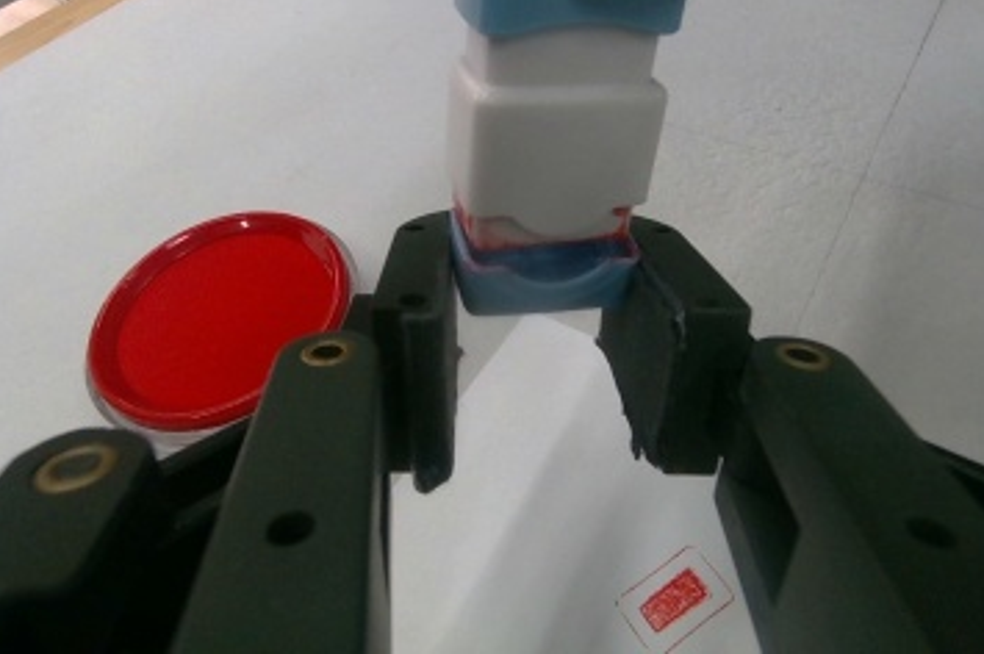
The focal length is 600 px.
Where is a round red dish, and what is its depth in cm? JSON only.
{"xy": [239, 286], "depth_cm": 18.1}
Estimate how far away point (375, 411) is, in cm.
6.8
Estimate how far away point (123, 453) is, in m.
0.061
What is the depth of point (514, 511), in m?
0.144
